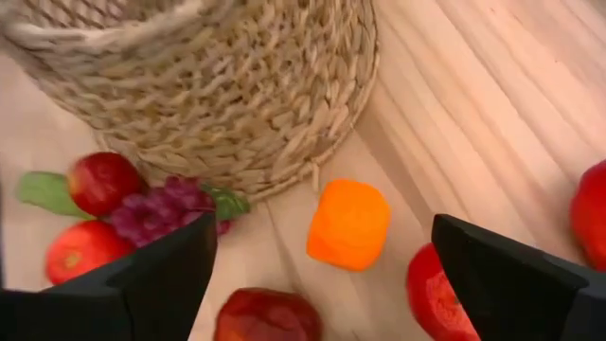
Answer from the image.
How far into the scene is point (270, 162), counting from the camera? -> Approximately 31.3 centimeters
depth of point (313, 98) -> Approximately 30.6 centimeters
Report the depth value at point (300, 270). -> Approximately 29.1 centimeters
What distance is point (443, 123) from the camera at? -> Approximately 29.6 centimeters
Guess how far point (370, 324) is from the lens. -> Approximately 26.7 centimeters
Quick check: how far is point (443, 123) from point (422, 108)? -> Approximately 2.5 centimeters
